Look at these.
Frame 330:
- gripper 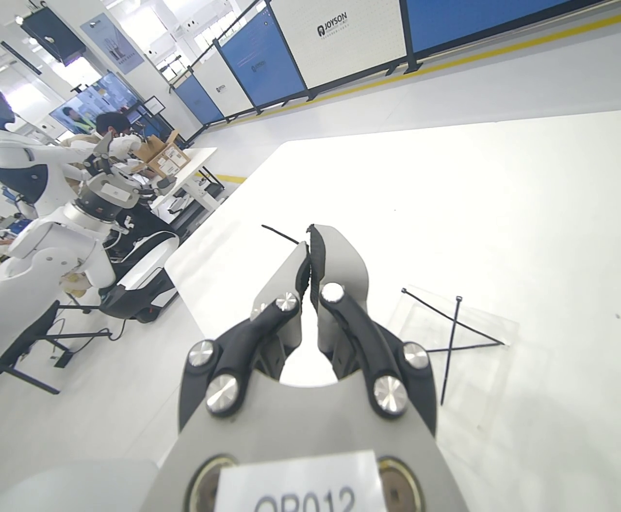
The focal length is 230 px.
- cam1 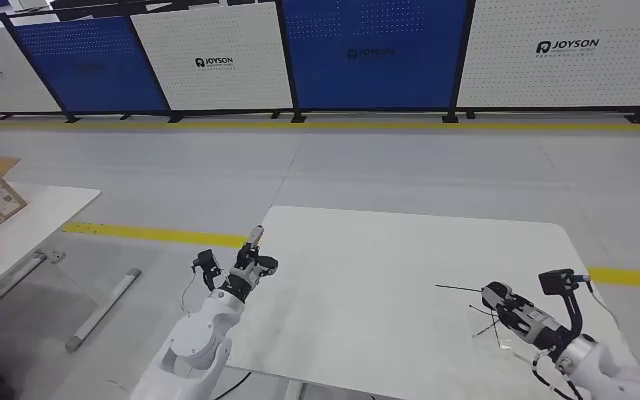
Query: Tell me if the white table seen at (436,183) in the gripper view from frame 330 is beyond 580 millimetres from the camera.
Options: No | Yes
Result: No
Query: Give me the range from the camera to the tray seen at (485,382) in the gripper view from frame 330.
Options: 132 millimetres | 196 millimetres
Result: 196 millimetres
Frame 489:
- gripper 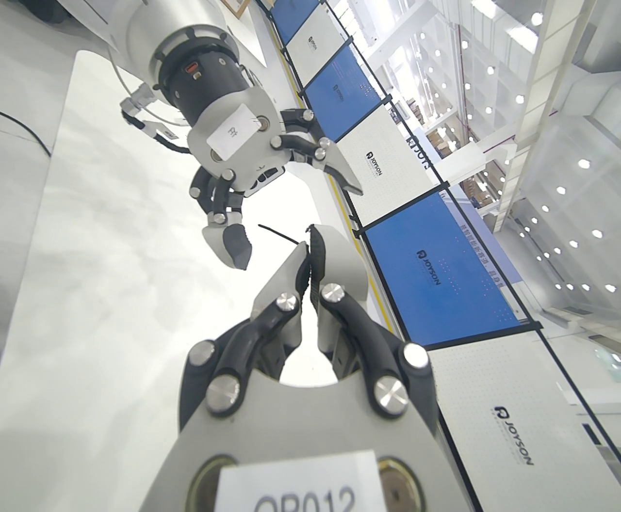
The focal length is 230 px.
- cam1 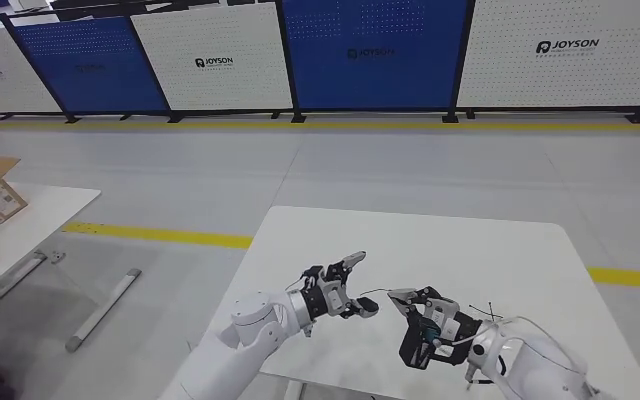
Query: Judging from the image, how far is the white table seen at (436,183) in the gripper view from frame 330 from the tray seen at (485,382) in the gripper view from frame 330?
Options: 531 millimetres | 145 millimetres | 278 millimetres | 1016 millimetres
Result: 278 millimetres
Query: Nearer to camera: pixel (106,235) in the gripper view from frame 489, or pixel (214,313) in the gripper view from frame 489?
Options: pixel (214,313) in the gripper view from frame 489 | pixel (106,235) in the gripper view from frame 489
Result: pixel (106,235) in the gripper view from frame 489
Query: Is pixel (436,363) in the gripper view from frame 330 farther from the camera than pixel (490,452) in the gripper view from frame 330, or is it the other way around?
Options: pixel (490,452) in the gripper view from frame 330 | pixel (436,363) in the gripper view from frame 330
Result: pixel (436,363) in the gripper view from frame 330
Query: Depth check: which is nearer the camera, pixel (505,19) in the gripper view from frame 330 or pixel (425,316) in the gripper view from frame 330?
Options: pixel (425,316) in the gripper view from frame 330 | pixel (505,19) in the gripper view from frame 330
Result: pixel (425,316) in the gripper view from frame 330
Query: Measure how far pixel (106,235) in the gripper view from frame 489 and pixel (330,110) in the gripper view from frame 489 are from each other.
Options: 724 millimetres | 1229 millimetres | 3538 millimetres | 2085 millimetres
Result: 3538 millimetres
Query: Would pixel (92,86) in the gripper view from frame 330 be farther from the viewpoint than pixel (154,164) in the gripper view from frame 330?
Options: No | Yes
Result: Yes
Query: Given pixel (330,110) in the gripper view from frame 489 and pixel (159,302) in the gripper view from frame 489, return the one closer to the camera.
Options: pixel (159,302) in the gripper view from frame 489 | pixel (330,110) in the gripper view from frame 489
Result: pixel (159,302) in the gripper view from frame 489
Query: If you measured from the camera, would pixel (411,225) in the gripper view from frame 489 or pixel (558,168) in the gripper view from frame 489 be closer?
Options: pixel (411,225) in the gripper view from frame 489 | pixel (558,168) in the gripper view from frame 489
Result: pixel (411,225) in the gripper view from frame 489
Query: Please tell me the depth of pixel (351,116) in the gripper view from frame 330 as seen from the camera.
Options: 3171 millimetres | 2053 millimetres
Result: 2053 millimetres
